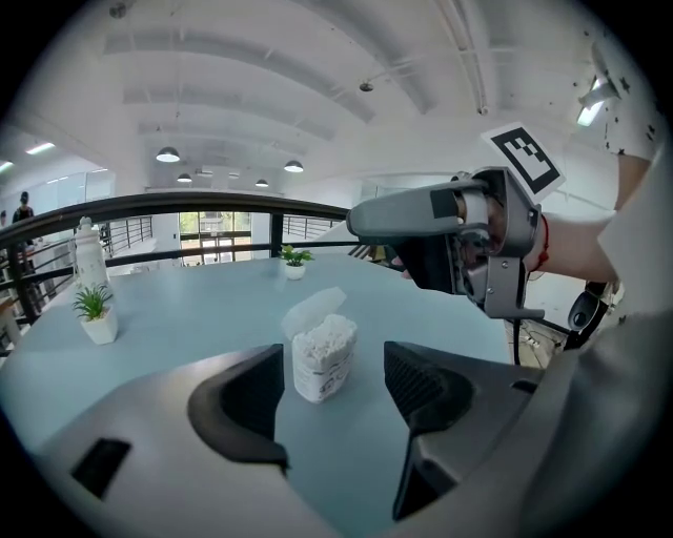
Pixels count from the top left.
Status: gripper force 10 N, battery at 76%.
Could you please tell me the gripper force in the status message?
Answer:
10 N
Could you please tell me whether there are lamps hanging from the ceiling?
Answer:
Yes, there are.
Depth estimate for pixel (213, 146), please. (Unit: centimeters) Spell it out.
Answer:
Three hundred fifty-one centimetres.
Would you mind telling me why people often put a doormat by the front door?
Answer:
People use a doormat to wipe dirt and moisture off their shoes before coming inside.
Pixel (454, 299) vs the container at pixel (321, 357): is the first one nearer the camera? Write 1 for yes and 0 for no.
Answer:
0
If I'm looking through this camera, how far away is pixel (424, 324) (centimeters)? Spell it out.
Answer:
Twenty-nine centimetres.
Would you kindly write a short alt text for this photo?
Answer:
A wide-angle view of two grippers over a blue-grey table in a bright, white-walled space.
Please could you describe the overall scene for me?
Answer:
A fisheye camera looks out over a blue-grey table, with a gripper's dark-tipped jaws in the foreground around a small white container with its lid open. Small potted plants and a white bottle-like object stand on the table, and a person's arm with another gripper device reaches in from the right. Behind it is a bright indoor space with a white ceiling, railings and glass doors.
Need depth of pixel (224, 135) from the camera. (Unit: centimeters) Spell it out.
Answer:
Three hundred twenty centimetres.
